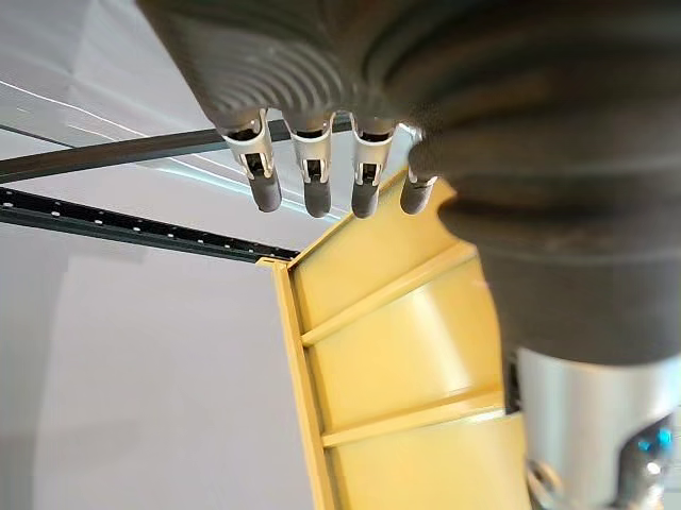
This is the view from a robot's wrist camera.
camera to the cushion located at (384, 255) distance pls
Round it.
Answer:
I can't see the cushion here.
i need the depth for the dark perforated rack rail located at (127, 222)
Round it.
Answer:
0.52 metres
